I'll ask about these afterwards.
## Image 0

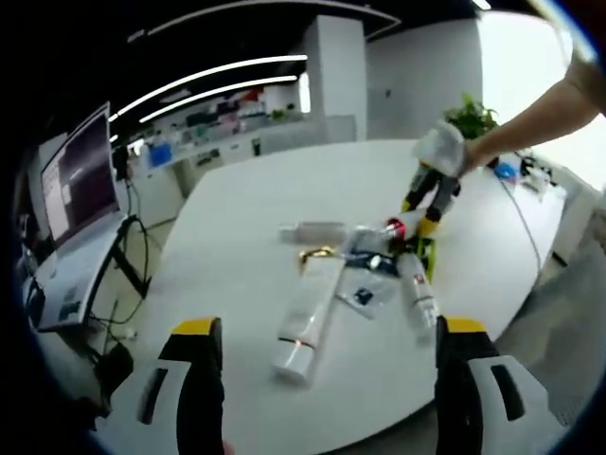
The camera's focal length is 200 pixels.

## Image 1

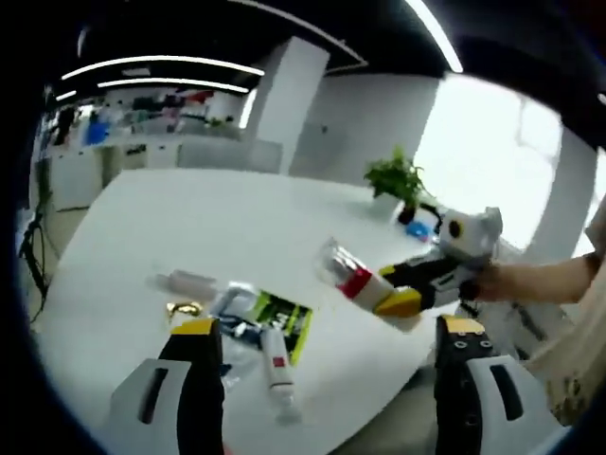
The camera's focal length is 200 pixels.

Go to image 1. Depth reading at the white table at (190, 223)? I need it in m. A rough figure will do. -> 0.45
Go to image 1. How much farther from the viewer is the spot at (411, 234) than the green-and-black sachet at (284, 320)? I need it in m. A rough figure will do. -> 0.64
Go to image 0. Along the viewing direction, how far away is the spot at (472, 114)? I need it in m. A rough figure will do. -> 0.67
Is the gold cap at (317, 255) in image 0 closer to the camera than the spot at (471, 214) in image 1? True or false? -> False
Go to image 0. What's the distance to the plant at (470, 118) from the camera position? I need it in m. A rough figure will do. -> 0.69
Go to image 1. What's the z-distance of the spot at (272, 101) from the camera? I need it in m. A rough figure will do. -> 2.19
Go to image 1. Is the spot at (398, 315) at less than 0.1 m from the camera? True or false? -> False
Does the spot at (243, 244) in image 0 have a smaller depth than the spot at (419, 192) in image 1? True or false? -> True
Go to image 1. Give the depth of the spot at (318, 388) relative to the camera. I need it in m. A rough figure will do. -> 0.21
